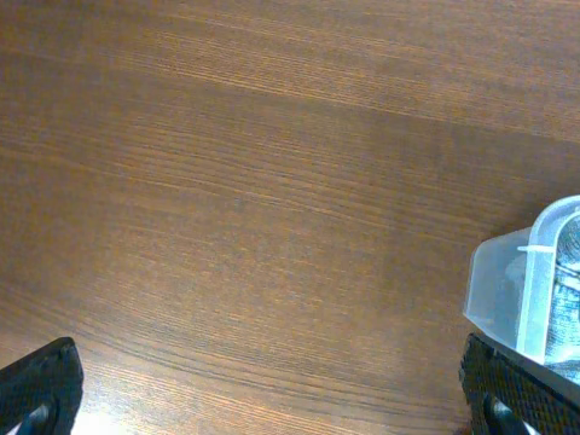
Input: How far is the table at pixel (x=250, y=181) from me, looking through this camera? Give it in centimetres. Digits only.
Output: 36.5
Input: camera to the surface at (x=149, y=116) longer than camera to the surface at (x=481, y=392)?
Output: Yes
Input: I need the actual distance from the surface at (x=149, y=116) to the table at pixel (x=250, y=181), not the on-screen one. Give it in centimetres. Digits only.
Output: 12.2
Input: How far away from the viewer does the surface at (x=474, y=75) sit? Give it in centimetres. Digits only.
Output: 35.9
